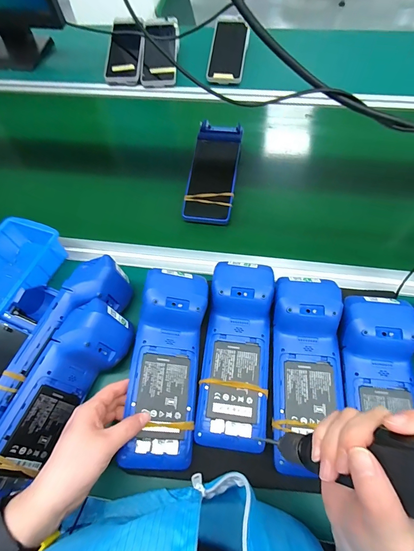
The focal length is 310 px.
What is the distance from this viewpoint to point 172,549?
21.6cm

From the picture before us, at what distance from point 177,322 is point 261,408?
0.143 m

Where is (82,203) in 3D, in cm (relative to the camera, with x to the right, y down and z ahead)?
(-54.7, -31.9, 135.3)

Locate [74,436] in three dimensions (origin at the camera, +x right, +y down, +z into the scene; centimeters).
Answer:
(-12.6, 15.4, 29.2)

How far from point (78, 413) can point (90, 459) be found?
0.049 meters

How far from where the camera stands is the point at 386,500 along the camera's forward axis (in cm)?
17.0

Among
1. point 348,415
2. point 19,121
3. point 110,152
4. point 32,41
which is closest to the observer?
point 348,415

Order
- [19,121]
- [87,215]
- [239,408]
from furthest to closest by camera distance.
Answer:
[87,215], [19,121], [239,408]

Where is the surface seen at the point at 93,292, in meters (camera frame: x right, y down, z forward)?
(-0.142, 0.021, 0.383)

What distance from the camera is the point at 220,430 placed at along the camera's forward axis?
350 millimetres

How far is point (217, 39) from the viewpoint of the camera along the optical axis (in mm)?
714

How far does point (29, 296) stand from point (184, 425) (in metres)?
0.271

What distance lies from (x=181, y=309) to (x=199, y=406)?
116 millimetres

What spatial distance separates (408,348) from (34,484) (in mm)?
413

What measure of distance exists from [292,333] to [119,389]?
22.1cm

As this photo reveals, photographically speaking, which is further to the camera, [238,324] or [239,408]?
[238,324]

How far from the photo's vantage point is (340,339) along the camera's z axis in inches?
15.39

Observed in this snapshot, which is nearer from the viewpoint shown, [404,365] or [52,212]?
[404,365]

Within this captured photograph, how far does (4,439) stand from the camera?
0.311 metres

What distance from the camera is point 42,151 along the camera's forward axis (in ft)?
3.656

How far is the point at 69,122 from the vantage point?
1.067 meters

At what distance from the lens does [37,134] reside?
1.048 meters

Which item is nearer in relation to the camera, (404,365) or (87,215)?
(404,365)
